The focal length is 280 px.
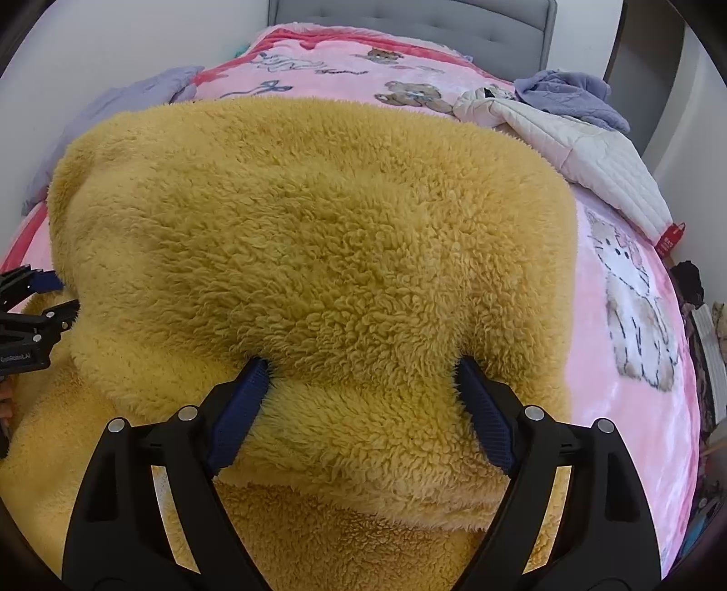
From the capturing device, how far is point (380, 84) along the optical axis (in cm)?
53.9

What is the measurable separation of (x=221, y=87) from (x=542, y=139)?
742 millimetres

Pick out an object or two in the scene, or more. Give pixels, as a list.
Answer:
- white wall [113, 41]
- pink cartoon-print blanket [604, 291]
- grey tufted headboard [411, 20]

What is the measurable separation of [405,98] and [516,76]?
118.6cm

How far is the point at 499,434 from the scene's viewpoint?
0.226 ft

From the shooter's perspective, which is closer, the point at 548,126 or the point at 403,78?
the point at 548,126

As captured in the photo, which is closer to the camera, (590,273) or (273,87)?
(590,273)

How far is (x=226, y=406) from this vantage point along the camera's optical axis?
7.1cm

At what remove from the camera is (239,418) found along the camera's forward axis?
0.248ft

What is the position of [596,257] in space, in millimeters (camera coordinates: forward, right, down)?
(265, 301, -39)

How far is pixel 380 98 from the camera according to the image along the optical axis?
0.464 metres

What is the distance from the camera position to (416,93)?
1.695 feet

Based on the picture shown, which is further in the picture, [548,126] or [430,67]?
[430,67]

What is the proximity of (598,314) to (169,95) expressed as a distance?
71.9cm

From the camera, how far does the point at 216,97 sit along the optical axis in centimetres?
47.4

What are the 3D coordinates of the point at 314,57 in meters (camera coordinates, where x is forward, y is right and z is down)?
(0.738, -0.171, -0.821)

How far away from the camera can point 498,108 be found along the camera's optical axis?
0.328 metres

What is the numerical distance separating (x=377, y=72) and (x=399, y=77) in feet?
0.237
